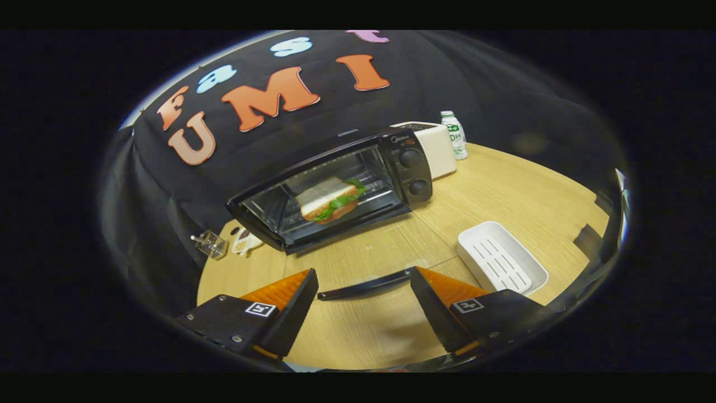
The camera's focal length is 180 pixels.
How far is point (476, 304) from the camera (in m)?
0.071
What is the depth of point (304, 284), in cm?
12.0
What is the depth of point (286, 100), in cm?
54.2
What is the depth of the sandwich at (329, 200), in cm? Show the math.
Physical size ≈ 12.8 cm
Edges: (302, 215), (361, 183)
Apparent size = √((361 − 302)² + (215 − 183)²) = 67 px
Depth = focal length × physical size / apparent size = 180 × 12.8 / 67 = 34.4 cm
